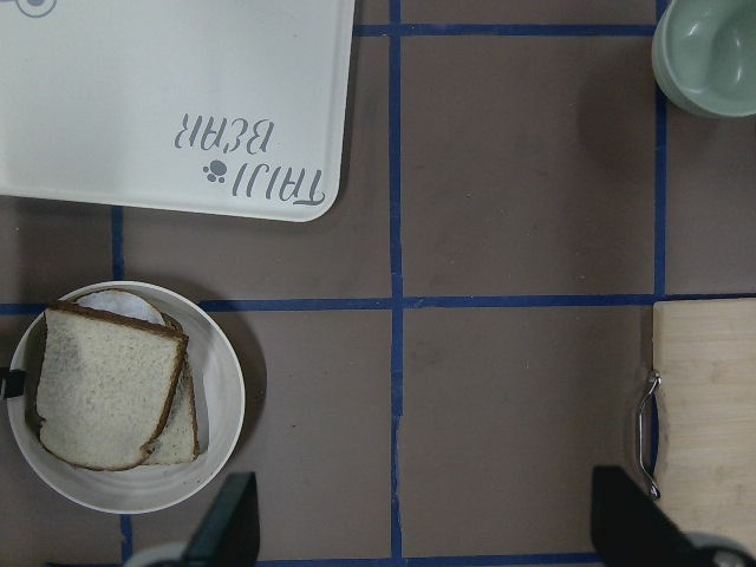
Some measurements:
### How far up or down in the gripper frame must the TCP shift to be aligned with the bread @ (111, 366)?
1.7 in down

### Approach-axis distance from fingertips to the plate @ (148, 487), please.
12.0 in

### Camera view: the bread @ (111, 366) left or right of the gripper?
Left

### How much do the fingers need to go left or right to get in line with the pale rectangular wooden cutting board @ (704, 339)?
10.7 in to the right

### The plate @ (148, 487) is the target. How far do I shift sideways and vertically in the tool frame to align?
8.5 in to the left / 6.1 in down

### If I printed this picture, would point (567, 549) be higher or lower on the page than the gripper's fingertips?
Lower

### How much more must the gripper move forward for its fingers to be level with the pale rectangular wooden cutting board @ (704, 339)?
12.6 in

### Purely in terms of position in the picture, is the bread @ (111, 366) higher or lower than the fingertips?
Higher

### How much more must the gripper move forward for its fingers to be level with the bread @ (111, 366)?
11.4 in

